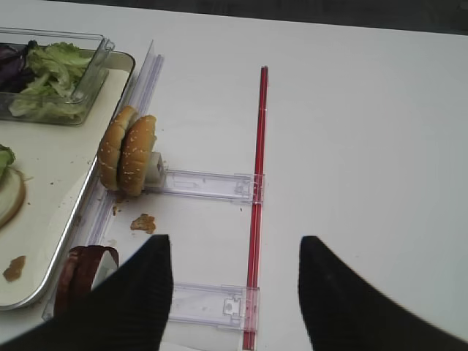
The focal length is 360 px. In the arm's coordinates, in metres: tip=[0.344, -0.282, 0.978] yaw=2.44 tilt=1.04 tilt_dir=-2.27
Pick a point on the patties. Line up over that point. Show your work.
Patties: pixel (77, 274)
Spot straight below the gripper: below the picture
Error right in the picture ≈ -0.125 m
Error up in the picture ≈ 0.052 m
Picture right, in the arm's axes = (cos(yaw), sin(yaw)) = (cos(2.44), sin(2.44)) = (-0.764, 0.645)
Picture up, in the arm's axes = (-sin(yaw), cos(yaw)) = (-0.645, -0.764)
Move = error right · picture right + error up · picture up = -0.125 · (-0.764, 0.645) + 0.052 · (-0.645, -0.764) = (0.062, -0.120) m
New position = tip + move = (0.344, -0.282) + (0.062, -0.120) = (0.406, -0.402) m
Length of the move = √(0.062² + (-0.120)²) = 0.135 m
Lined up to begin with (within 0.02 m)? 0.135 ≥ 0.02, so no
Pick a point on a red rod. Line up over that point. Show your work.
Red rod: pixel (258, 187)
Spot straight below the gripper: below the picture
Error right in the picture ≈ 0.029 m
Error up in the picture ≈ 0.179 m
Picture right, in the arm's axes = (cos(yaw), sin(yaw)) = (cos(2.44), sin(2.44)) = (-0.764, 0.645)
Picture up, in the arm's axes = (-sin(yaw), cos(yaw)) = (-0.645, -0.764)
Move = error right · picture right + error up · picture up = 0.029 · (-0.764, 0.645) + 0.179 · (-0.645, -0.764) = (-0.138, -0.118) m
New position = tip + move = (0.344, -0.282) + (-0.138, -0.118) = (0.206, -0.400) m
Length of the move = √((-0.138)² + (-0.118)²) = 0.182 m
Lined up to begin with (within 0.02 m)? 0.182 ≥ 0.02, so no
